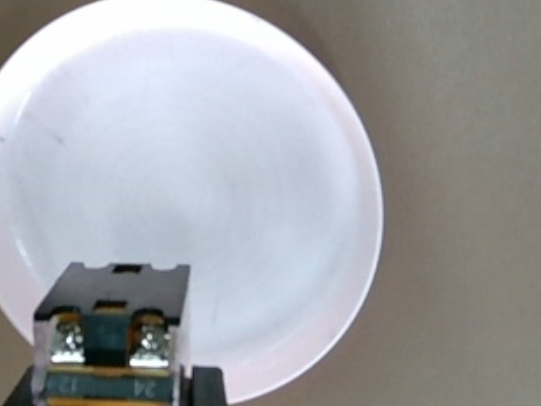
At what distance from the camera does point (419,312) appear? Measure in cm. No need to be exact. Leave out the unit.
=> 31
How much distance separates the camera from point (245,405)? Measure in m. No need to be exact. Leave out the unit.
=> 0.33
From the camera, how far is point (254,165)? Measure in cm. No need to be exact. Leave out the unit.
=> 29
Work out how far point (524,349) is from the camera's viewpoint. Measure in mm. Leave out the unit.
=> 310
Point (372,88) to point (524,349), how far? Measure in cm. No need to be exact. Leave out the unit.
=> 13
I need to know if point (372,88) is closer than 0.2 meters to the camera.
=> No.
